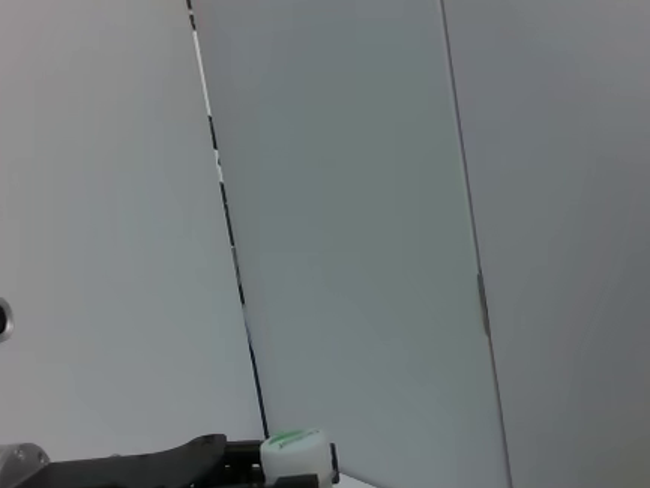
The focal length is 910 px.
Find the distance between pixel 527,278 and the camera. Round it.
From where the picture was taken, pixel 527,278 is about 0.63 m away.
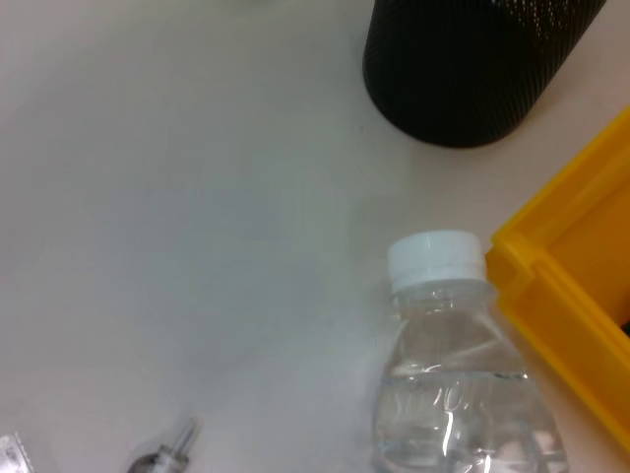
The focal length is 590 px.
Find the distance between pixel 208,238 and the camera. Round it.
From where the picture was taken, pixel 208,238 is about 0.24 m away.
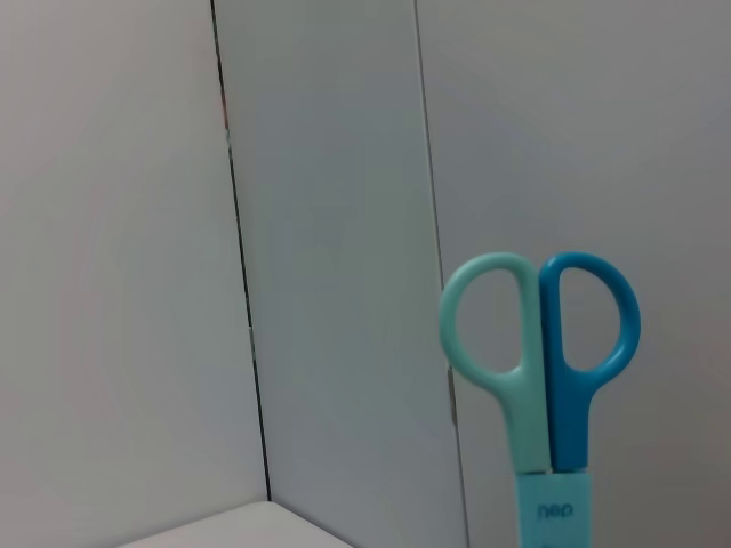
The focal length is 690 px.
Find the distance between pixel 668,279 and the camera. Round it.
From where the picture was taken, pixel 668,279 is about 0.40 m away.
